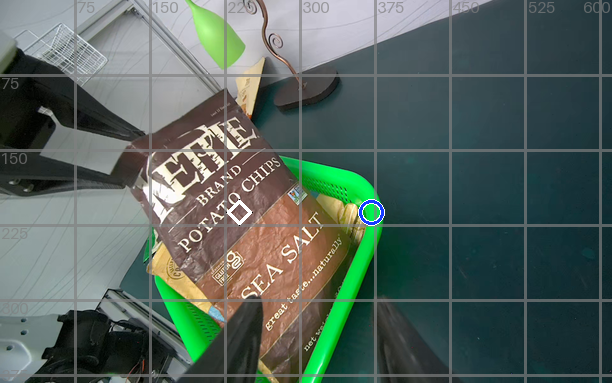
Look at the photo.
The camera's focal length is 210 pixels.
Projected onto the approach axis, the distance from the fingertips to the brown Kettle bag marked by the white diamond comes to 13.6 centimetres.
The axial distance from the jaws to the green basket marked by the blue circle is 13.7 centimetres.
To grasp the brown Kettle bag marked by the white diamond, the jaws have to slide left.
